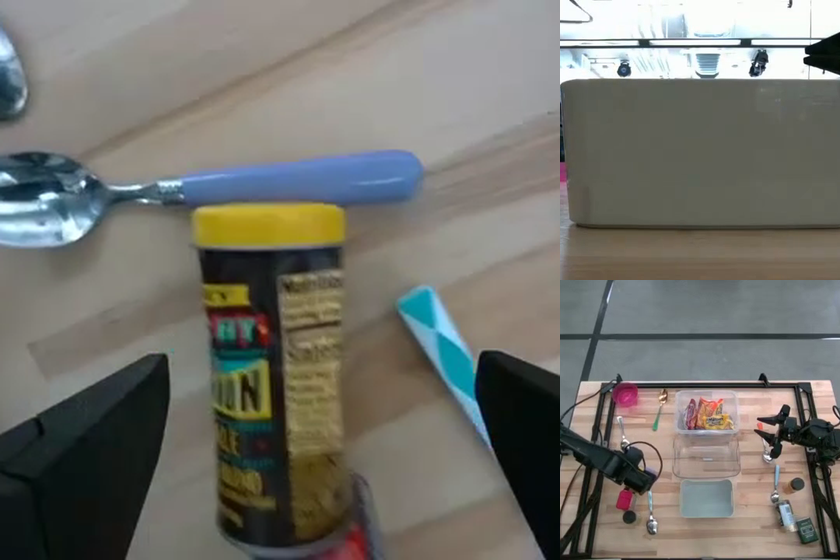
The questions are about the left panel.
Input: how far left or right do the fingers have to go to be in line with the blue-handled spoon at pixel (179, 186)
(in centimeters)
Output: 4.7 cm to the left
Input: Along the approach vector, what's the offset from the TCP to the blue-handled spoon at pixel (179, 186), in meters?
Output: 0.092 m
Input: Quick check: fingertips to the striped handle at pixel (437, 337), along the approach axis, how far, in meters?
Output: 0.074 m
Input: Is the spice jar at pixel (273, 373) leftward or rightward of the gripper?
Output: left
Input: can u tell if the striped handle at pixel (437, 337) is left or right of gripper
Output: right
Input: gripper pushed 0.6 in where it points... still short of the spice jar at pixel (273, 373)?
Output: yes
